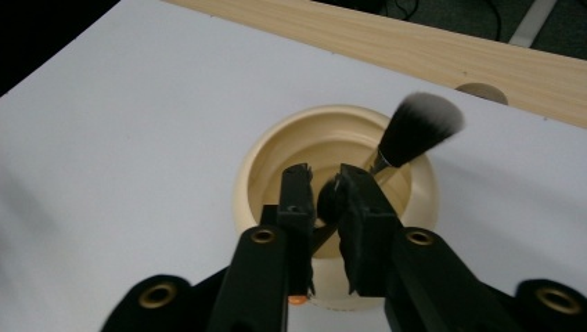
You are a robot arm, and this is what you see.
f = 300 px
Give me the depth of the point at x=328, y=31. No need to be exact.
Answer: 373 millimetres.
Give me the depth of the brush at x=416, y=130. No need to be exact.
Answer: 119 millimetres.
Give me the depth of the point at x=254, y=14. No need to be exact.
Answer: 428 millimetres.
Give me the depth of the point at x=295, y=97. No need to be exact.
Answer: 302 millimetres.
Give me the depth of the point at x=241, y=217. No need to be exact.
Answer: 144 millimetres.
